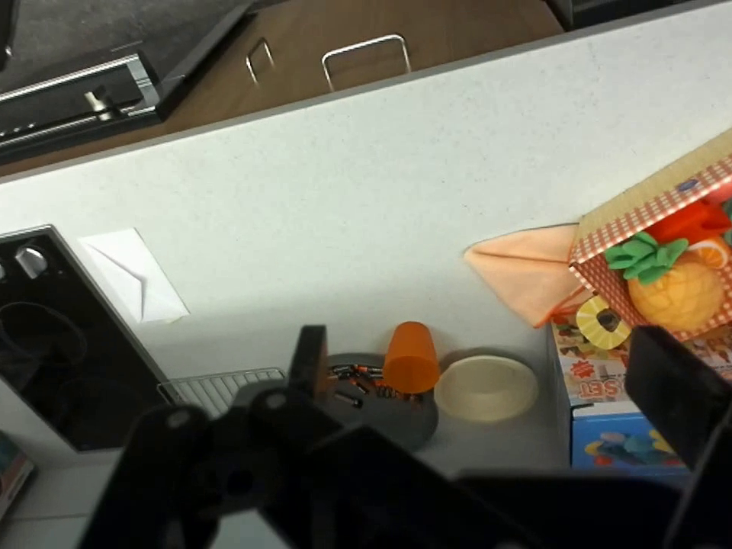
Input: The checkered basket located at (685,209) is less than 40 cm from camera, true?
Output: No.
Input: Which one's nearer, the peach cloth located at (529,267) or the cooktop located at (27,329)?
Output: I'd say the peach cloth.
Input: From where this photo was taken, how far away is the dark grey plate located at (400,428)?
Output: Approximately 94.9 cm.
Input: Who's closer to the camera, the toy pineapple located at (679,294) or the cream bowl located at (486,386)?
Output: The toy pineapple is nearer the lens.
Input: Distance, the orange cup located at (411,357) to the toy pineapple located at (679,294)?
Output: Approximately 32.5 cm.
Input: Is the orange cup located at (411,357) less than 30 cm out from the lens?
Output: No.
